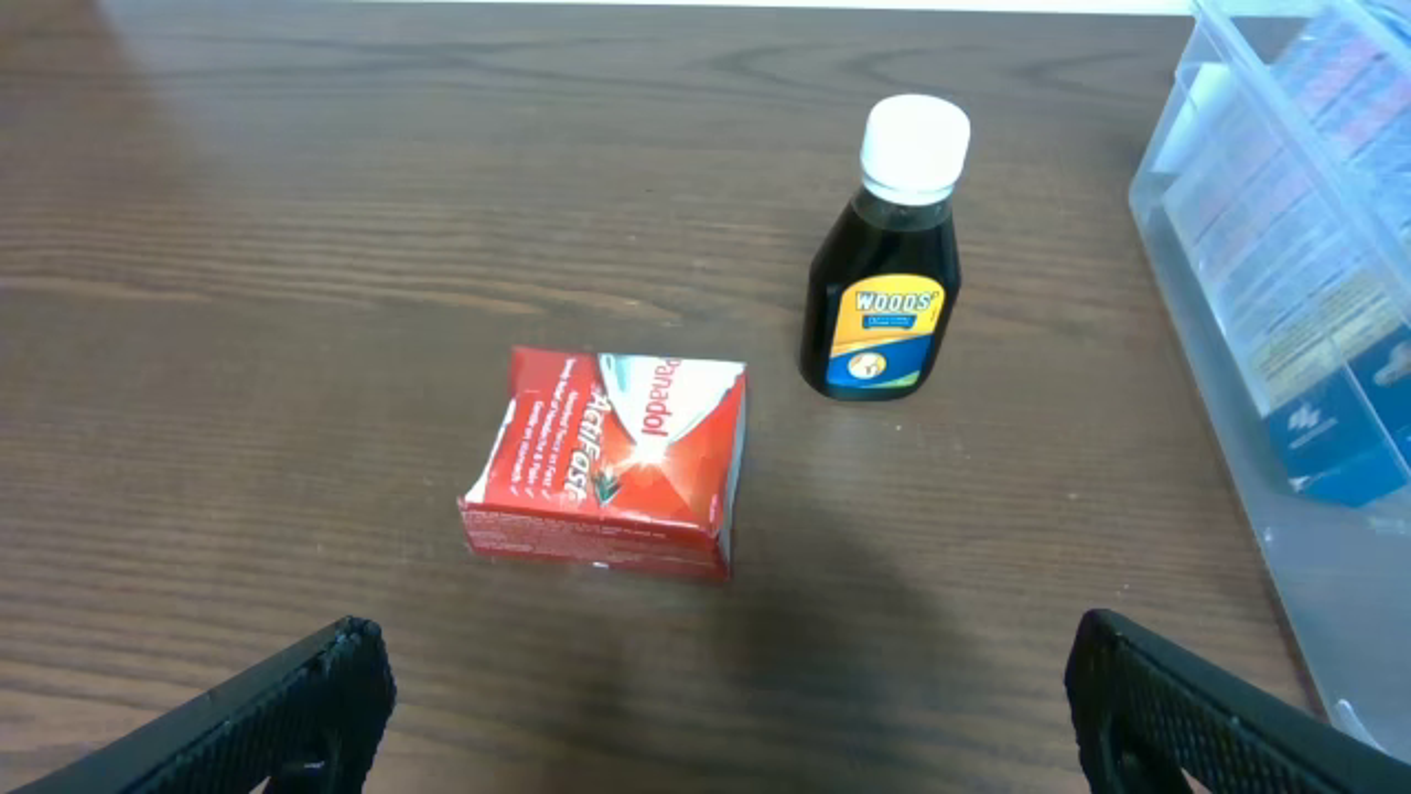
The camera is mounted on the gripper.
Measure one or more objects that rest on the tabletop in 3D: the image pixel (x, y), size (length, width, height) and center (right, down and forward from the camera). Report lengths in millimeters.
- red medicine box: [625, 462], [82, 67, 36], [-30, 23, 243] mm

